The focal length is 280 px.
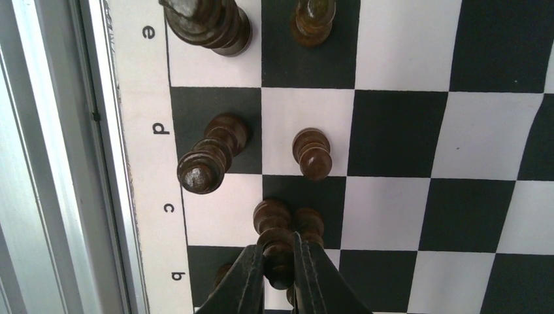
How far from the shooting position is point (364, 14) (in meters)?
0.104

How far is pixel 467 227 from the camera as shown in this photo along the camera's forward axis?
129mm

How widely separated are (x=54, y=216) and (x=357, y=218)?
14.2 centimetres

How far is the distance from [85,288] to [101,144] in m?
0.075

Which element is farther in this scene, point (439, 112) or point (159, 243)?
point (159, 243)

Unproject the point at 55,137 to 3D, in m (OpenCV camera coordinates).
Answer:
(-0.097, -0.009, 0.121)

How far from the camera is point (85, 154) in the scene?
0.430ft

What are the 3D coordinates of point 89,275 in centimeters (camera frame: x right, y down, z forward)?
(-9.6, 5.9, 14.1)

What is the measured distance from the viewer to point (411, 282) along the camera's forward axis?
13.8 cm

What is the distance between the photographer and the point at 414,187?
12.4cm

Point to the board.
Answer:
(405,131)

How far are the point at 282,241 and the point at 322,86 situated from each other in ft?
0.201

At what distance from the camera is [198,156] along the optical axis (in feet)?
0.251

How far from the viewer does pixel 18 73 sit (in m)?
0.113

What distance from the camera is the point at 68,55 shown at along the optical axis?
0.119 m

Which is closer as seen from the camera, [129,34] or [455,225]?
[129,34]

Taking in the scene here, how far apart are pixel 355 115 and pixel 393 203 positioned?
4.4 centimetres

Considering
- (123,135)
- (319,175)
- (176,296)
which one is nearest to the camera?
(319,175)
